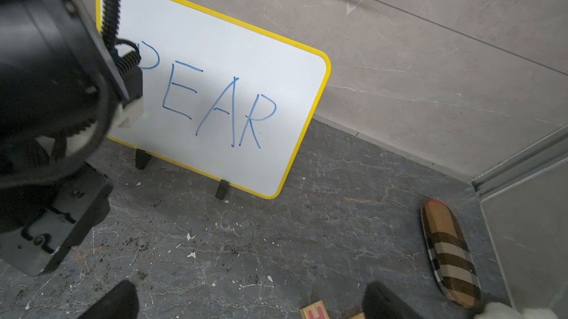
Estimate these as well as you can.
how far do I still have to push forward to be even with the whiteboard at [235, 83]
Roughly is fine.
25 cm

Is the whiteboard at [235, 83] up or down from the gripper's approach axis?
up

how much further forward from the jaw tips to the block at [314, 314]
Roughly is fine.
12 cm

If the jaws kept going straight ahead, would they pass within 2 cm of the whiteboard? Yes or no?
no

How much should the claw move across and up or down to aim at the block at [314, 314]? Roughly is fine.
8 cm to the right, 22 cm down

